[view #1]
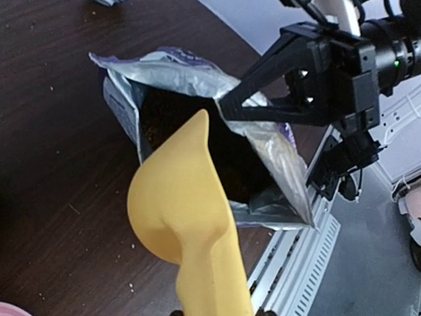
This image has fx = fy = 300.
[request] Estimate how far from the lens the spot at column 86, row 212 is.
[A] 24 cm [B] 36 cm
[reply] [B]
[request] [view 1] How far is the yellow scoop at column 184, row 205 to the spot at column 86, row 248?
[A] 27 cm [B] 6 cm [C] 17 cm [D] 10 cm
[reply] [A]
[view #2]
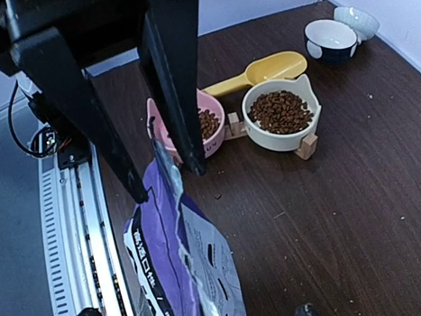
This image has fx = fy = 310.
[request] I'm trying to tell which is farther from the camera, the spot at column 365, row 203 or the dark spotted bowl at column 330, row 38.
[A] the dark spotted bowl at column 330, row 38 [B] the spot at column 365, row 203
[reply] [A]
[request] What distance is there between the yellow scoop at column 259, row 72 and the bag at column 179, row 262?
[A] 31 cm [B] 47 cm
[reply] [B]
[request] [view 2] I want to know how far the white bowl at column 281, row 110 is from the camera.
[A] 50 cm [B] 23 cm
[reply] [A]
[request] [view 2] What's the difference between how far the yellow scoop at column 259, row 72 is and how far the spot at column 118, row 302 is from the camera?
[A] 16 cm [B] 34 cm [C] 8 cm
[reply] [A]
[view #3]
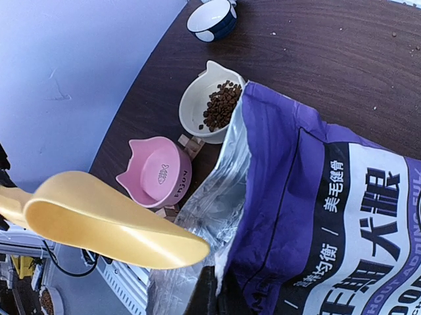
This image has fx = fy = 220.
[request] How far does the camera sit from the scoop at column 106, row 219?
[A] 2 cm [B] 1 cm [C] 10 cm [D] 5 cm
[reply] [C]
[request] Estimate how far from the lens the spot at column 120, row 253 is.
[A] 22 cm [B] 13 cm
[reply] [B]
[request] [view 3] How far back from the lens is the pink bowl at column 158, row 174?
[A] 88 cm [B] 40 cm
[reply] [B]
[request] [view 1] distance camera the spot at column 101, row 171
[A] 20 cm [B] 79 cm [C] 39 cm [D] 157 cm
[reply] [C]
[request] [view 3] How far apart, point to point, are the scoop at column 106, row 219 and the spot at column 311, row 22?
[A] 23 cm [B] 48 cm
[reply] [B]
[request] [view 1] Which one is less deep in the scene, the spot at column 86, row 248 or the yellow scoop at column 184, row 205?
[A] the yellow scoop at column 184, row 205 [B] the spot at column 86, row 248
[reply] [A]
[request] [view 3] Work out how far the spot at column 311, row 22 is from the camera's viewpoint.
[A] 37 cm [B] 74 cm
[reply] [A]
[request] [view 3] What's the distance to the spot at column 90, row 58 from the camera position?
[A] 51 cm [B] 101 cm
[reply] [A]
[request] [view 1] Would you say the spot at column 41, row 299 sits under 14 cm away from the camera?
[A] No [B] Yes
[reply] [A]
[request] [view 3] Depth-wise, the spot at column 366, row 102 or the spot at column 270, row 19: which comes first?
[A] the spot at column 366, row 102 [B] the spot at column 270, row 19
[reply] [A]
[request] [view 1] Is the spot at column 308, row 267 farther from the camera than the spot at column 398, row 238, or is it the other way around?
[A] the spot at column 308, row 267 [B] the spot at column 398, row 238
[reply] [B]
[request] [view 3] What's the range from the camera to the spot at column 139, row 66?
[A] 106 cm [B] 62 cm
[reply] [B]
